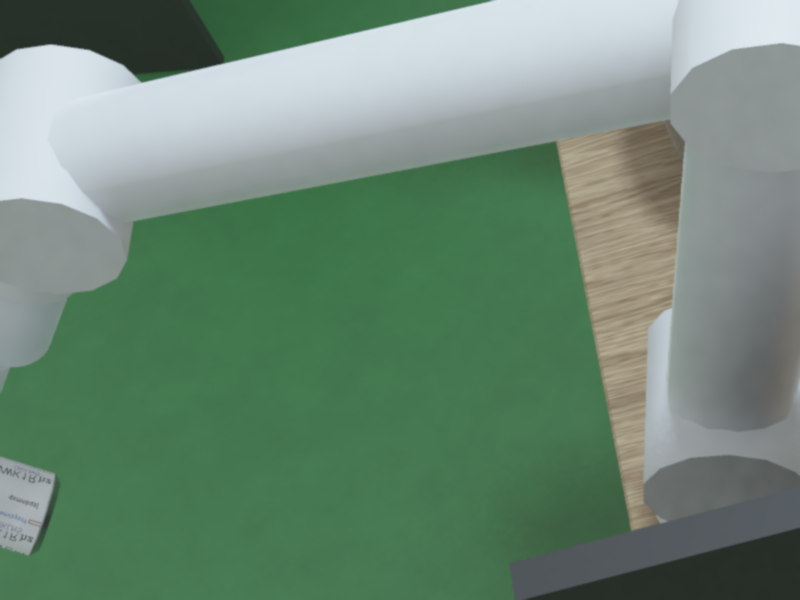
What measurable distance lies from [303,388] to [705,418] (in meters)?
1.350

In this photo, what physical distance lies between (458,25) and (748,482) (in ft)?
1.105

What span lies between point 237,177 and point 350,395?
4.562ft

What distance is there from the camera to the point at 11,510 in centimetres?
153.1

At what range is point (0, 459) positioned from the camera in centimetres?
154.9

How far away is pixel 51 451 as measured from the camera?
2728 mm

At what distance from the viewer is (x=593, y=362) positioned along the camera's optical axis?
2.566 meters

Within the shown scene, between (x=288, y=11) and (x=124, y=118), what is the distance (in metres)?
1.691

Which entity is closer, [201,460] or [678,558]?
[678,558]

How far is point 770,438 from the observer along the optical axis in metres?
1.347

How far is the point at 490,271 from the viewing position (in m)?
2.669

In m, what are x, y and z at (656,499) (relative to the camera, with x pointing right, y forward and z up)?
(0.142, 1.386, -0.110)

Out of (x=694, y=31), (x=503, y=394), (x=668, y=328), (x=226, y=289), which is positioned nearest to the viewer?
(x=694, y=31)

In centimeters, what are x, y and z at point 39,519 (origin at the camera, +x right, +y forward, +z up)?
(-22.1, 153.4, -13.4)

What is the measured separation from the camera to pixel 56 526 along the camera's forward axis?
2672 millimetres

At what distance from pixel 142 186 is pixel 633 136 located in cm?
46.9

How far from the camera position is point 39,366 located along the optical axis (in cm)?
279.7

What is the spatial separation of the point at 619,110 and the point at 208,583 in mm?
1520

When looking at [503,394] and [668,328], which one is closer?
[668,328]

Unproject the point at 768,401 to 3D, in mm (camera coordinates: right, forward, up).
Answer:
(194, 1323, -54)

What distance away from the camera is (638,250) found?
1.610 meters

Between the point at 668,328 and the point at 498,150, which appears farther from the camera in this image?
the point at 668,328

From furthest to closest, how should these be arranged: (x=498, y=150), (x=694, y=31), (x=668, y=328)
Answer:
(x=668, y=328) → (x=498, y=150) → (x=694, y=31)
